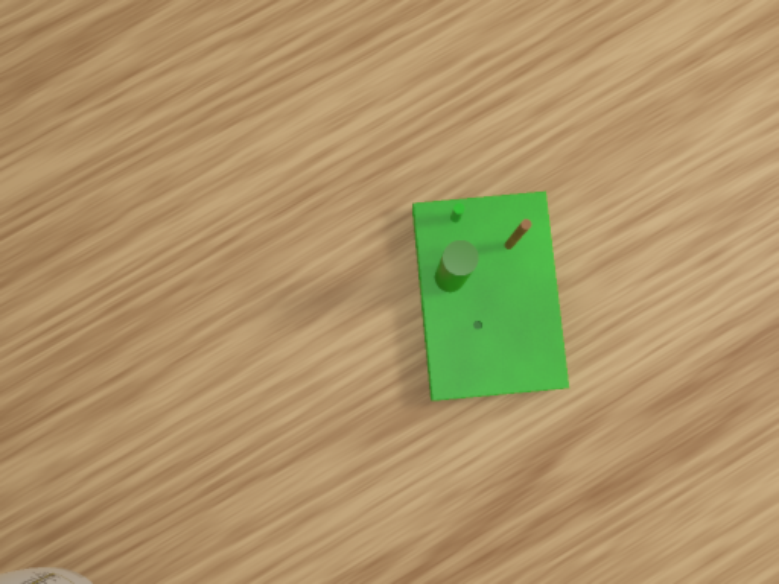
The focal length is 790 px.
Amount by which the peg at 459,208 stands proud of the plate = 2 cm
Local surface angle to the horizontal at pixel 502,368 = 0 deg
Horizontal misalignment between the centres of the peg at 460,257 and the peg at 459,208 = 3 cm
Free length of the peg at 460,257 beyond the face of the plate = 5 cm
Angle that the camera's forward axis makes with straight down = 7 deg
